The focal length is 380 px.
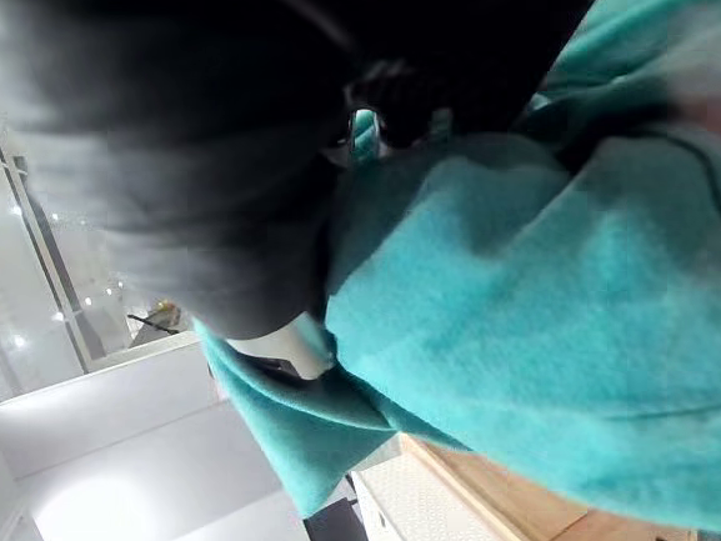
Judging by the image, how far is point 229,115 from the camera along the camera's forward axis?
2.04 inches

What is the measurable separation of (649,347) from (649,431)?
1.7cm

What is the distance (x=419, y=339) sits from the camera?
0.077 metres

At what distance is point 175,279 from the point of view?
2.67 inches

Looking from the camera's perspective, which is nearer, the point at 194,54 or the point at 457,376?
the point at 194,54

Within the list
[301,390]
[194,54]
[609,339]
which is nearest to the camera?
[194,54]

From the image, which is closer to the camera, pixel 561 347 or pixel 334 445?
pixel 561 347

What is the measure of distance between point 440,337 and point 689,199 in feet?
0.155

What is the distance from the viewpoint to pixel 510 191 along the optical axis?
0.240 feet

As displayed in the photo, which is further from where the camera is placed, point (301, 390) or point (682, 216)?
point (301, 390)

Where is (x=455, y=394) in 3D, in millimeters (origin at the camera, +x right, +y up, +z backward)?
(20, -26, -78)

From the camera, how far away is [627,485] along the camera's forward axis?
75 mm

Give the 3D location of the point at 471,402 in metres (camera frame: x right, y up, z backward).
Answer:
(0.023, -0.027, -0.078)

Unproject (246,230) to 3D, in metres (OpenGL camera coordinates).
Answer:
(-0.019, 0.007, -0.064)

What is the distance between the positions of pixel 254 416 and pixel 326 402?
0.024 metres

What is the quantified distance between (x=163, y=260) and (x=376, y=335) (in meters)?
0.044

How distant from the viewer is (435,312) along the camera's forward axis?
75mm

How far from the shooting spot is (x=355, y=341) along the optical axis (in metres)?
0.083

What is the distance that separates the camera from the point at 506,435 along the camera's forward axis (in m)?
0.079

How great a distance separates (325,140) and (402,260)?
0.027 metres

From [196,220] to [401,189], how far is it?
0.040 m

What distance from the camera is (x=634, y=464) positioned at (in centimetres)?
7.3

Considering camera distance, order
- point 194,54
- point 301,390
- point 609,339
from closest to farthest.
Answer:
point 194,54, point 609,339, point 301,390
